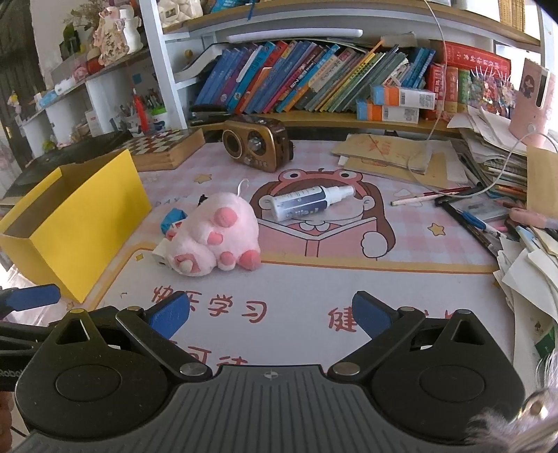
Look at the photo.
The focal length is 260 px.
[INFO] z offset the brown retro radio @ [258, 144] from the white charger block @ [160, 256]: 12.8 cm
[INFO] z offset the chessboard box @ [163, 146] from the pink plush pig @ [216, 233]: 27.8 cm
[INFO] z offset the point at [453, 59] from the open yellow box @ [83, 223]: 11.3 cm
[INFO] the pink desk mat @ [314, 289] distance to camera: 25.5 cm
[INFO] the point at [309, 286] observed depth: 25.9 cm
